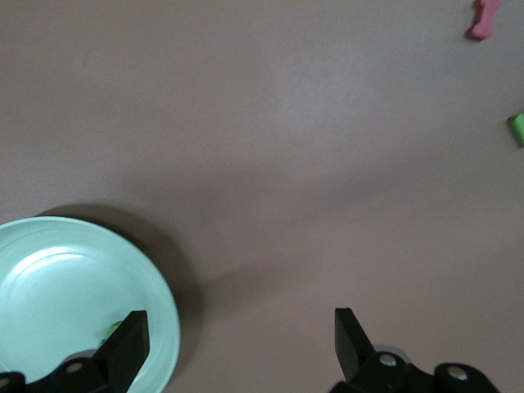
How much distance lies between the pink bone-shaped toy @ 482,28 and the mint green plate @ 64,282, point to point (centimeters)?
41.6 cm

